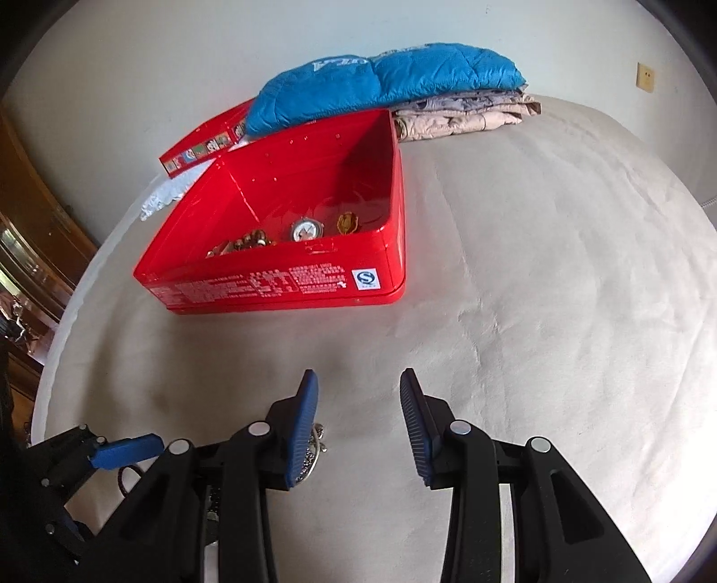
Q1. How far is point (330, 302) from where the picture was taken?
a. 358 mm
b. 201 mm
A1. b.

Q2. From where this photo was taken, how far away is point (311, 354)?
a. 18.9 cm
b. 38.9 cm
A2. a.

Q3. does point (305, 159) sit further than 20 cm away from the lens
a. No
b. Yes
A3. b.

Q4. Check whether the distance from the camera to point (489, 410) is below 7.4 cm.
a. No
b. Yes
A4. a.

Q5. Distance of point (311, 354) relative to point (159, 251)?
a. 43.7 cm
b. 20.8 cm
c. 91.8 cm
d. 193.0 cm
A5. b.

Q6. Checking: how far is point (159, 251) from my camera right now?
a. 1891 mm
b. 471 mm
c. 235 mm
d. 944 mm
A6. c.

